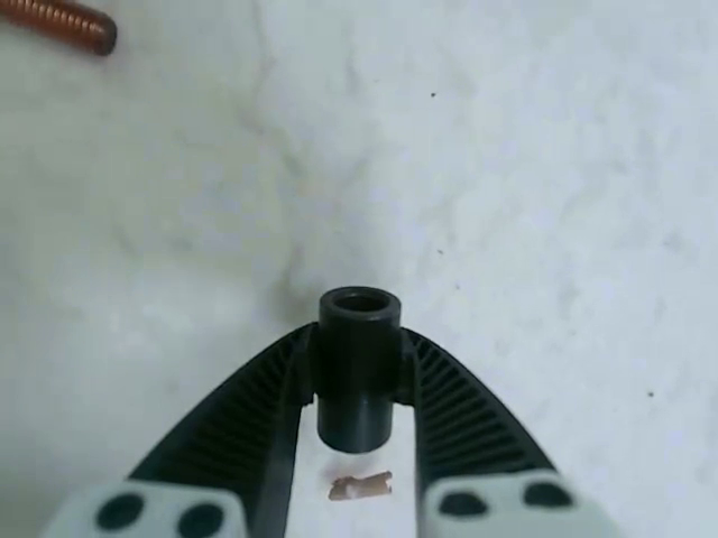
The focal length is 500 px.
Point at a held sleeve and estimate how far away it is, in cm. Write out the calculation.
Location: (360, 380)
Endpoints: (359, 453), (363, 287)
Size in pixels = sqrt((363 - 359)**2 + (453 - 287)**2) = 166 px
True size ~ 4.1 cm
Depth = focal length * true size / size in pixels = 500 * 4.1 / 166 = 12.3 cm
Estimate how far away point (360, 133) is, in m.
0.127
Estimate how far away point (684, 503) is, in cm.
16.3
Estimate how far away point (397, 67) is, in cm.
12.3
